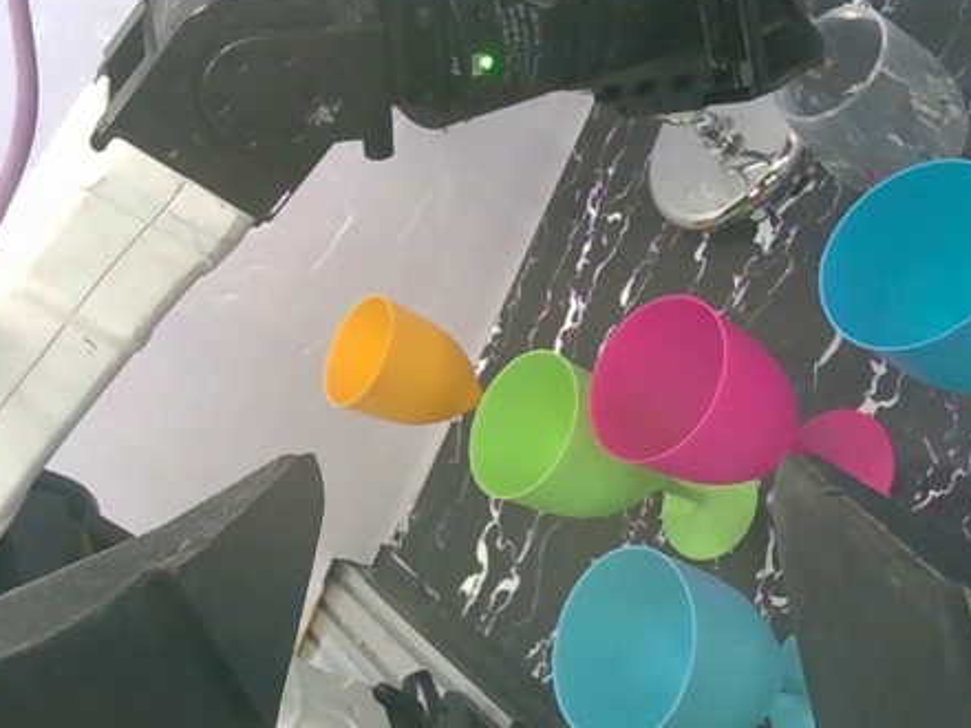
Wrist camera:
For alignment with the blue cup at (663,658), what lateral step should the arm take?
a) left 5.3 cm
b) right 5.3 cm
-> b
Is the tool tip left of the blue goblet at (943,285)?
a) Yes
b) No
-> a
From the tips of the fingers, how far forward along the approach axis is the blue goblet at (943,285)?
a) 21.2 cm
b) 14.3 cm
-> a
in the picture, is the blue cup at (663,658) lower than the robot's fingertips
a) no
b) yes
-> b
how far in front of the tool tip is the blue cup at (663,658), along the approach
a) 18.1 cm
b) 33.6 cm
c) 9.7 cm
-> c
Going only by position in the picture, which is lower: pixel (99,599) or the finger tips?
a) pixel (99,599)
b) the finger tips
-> a
